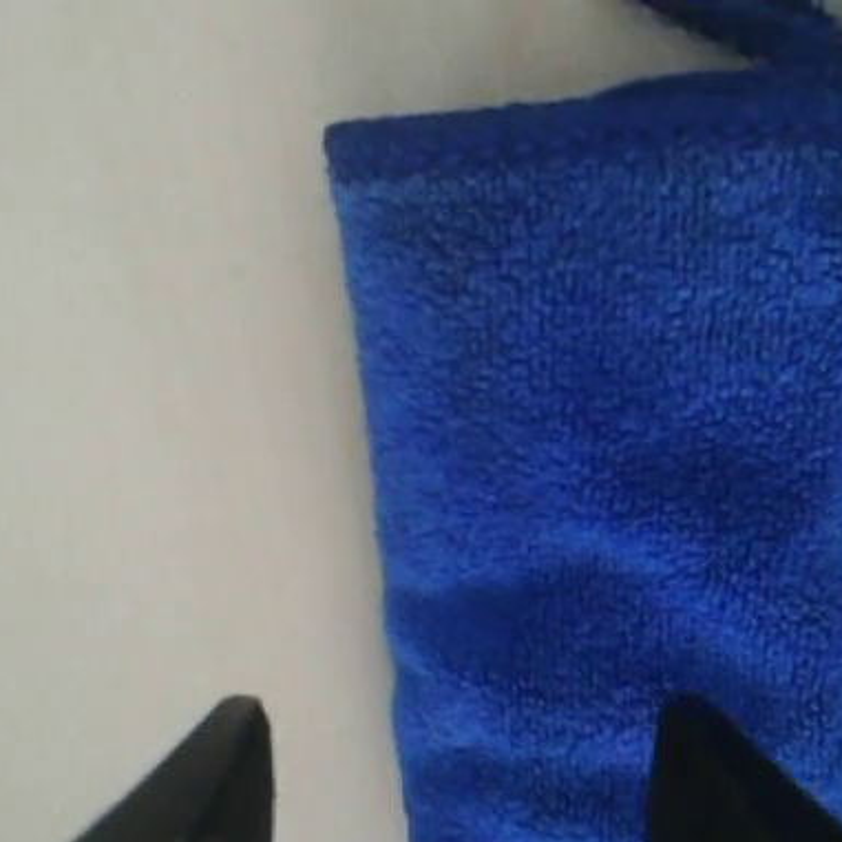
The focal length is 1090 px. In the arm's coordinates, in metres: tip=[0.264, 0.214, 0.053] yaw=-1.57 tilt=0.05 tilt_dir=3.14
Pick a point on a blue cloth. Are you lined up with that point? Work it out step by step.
Blue cloth: at (635, 297)
Spot straight below the gripper: (465, 643)
Gap right in the image ≈ 0.018 m
Gap up in the image ≈ 0.048 m
Image right, in the arm's axes = (cos(yaw), sin(yaw)) = (cos(-1.57), sin(-1.57)) = (0.001, -1.000)
Image up, in the arm's axes = (-sin(yaw), cos(yaw)) = (1.000, 0.001)
Move = gap right × image right + gap up × image up = 0.018 × (0.001, -1.000) + 0.048 × (1.000, 0.001) = (0.048, -0.018) m
New position = tip + move = (0.264, 0.214) + (0.048, -0.018) = (0.312, 0.196) m
Length of the move = √(0.048² + (-0.018)²) = 0.051 m
Lined up (within 0.02 m)? 0.051 ≥ 0.02, so no
